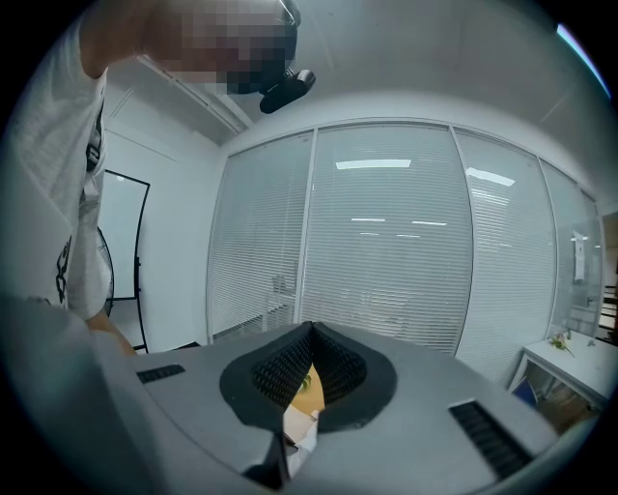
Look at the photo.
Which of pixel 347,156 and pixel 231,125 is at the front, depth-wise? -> Pixel 347,156.
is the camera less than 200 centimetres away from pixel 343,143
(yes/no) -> Yes.
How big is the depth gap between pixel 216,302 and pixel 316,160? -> 21.7 centimetres.
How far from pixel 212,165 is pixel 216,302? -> 167.3 centimetres.
